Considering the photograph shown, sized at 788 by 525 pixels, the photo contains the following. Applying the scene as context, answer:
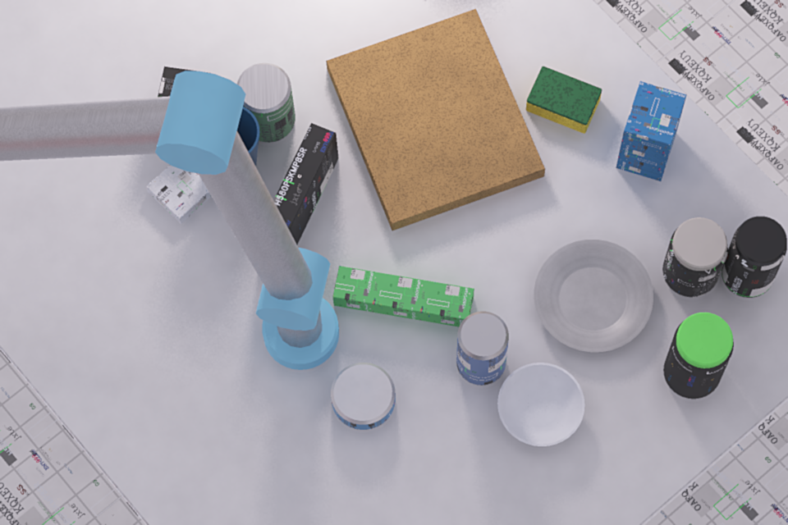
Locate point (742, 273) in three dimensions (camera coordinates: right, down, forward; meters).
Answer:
(0.456, 0.015, 2.850)

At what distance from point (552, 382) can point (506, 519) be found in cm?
19.4

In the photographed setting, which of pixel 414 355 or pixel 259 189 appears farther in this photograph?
pixel 414 355

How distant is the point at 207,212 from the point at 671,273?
0.64m

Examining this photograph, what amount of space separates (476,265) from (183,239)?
40.1 centimetres

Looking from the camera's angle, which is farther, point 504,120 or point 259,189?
point 504,120

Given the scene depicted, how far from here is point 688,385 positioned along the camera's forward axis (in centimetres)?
282.9

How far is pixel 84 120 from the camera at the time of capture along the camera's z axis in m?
2.33

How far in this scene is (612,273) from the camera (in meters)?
2.94

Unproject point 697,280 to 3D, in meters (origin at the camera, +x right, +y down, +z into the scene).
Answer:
(0.398, 0.023, 2.860)

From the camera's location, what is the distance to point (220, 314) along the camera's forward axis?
2.93 meters

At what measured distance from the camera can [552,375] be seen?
113.48 inches

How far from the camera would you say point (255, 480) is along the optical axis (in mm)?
2856

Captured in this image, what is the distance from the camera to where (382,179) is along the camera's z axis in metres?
2.96

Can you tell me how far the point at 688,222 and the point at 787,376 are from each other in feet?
0.82

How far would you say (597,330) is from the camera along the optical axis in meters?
2.91
